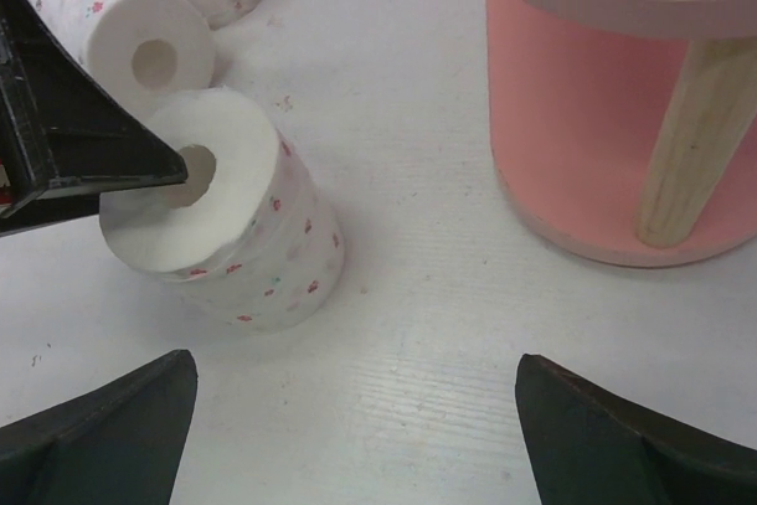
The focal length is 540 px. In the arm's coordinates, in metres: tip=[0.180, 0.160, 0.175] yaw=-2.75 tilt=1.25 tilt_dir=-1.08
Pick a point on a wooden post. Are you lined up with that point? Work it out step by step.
Wooden post: at (731, 67)
Where the gripper would land if it went straight down: (443, 435)
Error right in the picture ≈ 0.120 m
Error up in the picture ≈ 0.094 m
Picture right, in the arm's axes = (cos(yaw), sin(yaw)) = (cos(-2.75), sin(-2.75)) = (-0.924, -0.382)
Picture up, in the arm's axes = (-sin(yaw), cos(yaw)) = (0.382, -0.924)
Move = error right × picture right + error up × picture up = 0.120 × (-0.924, -0.382) + 0.094 × (0.382, -0.924) = (-0.075, -0.133) m
Target = tip + move = (0.180, 0.160) + (-0.075, -0.133) = (0.105, 0.027) m
Distance to move = √((-0.075)² + (-0.133)²) = 0.153 m
Lined up (within 0.02 m)? 0.153 ≥ 0.02, so no
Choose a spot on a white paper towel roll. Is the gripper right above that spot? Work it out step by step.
White paper towel roll: at (235, 235)
Where the gripper would land if it went straight down: (443, 435)
Error right in the picture ≈ -0.082 m
Error up in the picture ≈ 0.086 m
Picture right, in the arm's axes = (cos(yaw), sin(yaw)) = (cos(-2.75), sin(-2.75)) = (-0.924, -0.382)
Picture up, in the arm's axes = (-sin(yaw), cos(yaw)) = (0.382, -0.924)
Move = error right × picture right + error up × picture up = -0.082 × (-0.924, -0.382) + 0.086 × (0.382, -0.924) = (0.109, -0.048) m
Target = tip + move = (0.180, 0.160) + (0.109, -0.048) = (0.289, 0.112) m
Distance to move = √(0.109² + (-0.048)²) = 0.119 m
Lined up (within 0.02 m)? 0.119 ≥ 0.02, so no
